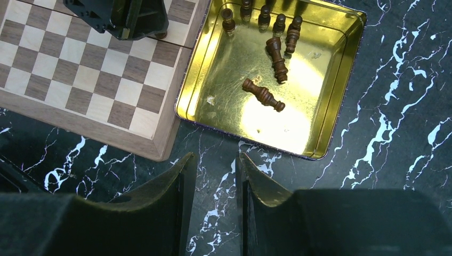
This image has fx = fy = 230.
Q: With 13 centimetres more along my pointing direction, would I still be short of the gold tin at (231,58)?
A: yes
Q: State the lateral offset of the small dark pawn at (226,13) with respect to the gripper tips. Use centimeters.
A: right 1.1 centimetres
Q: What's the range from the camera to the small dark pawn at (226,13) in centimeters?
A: 27.1 centimetres
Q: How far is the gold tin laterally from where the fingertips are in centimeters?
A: right 1.7 centimetres
